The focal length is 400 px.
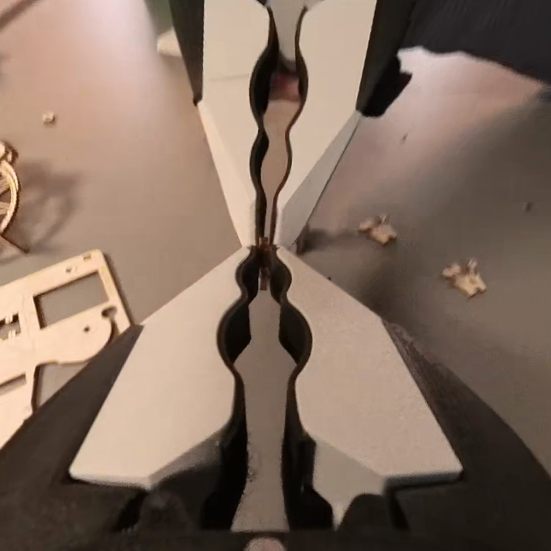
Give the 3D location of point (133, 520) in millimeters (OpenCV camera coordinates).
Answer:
(-21, 37, 57)

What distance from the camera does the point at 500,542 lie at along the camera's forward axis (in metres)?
0.055

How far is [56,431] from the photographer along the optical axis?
0.069 meters

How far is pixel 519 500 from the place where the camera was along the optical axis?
0.060 metres

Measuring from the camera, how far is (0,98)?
352 millimetres

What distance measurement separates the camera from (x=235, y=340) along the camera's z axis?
10.0 cm

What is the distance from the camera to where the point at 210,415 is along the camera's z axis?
72mm

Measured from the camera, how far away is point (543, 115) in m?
0.301

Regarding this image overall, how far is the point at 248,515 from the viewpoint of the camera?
14.5 centimetres

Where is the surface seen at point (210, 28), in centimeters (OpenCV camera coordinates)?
(-2.4, -9.0, 15.2)

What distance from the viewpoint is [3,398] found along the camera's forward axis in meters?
0.173
